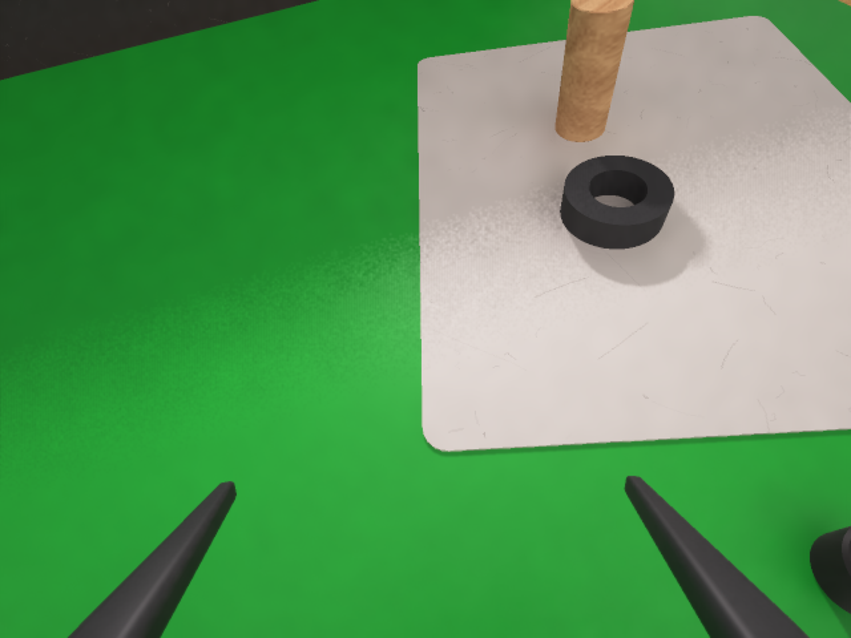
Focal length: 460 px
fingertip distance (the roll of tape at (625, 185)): 23.2 cm
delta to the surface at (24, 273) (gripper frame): Left: 27.4 cm; up: 0.7 cm; forward: 20.4 cm
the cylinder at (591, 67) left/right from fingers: Right: 9.9 cm
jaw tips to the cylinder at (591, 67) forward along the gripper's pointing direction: 21.2 cm
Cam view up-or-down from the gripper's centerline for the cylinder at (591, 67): Up
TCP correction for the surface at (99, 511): Left: 15.3 cm; down: 7.2 cm
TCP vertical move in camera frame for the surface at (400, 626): Down
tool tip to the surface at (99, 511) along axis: 6.9 cm
